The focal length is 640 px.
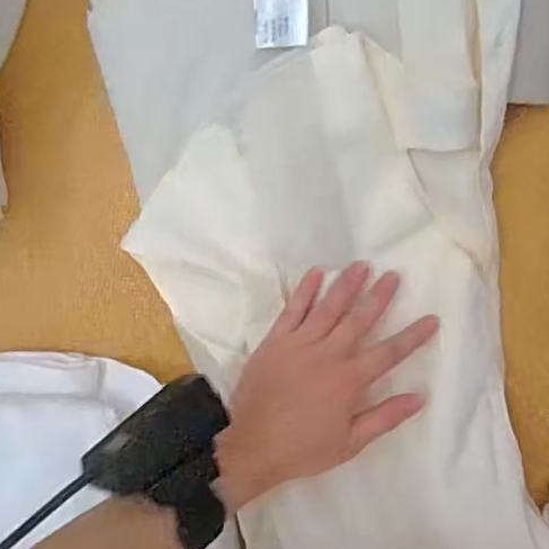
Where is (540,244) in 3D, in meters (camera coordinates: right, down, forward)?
(0.203, -0.023, 0.470)

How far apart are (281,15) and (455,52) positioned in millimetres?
109

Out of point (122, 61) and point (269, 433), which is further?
point (122, 61)

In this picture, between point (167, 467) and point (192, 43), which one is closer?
point (167, 467)

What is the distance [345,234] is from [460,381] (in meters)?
0.131

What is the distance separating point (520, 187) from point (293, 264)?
7.16 inches

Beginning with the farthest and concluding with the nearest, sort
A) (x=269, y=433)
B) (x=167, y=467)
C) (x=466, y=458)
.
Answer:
1. (x=466, y=458)
2. (x=269, y=433)
3. (x=167, y=467)

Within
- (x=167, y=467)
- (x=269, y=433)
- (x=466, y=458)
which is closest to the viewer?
(x=167, y=467)

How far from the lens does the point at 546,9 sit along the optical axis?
396 millimetres

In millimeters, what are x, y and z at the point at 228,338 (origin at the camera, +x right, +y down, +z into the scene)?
(-30, 43, 435)

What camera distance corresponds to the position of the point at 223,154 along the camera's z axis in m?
0.413

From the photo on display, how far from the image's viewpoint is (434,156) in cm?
41.4

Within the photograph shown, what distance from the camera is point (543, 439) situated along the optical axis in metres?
0.484

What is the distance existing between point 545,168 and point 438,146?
0.103 metres

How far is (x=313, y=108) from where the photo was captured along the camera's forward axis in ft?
1.309

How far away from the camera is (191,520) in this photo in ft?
1.066

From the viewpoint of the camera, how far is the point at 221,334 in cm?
43.5

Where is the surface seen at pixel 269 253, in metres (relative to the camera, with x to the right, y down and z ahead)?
(-0.002, -0.014, 0.427)

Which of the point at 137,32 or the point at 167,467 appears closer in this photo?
the point at 167,467

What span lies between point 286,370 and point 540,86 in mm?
253

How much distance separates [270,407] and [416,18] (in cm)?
25.6

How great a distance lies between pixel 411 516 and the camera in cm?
42.0

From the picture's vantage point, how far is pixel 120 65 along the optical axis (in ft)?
1.461
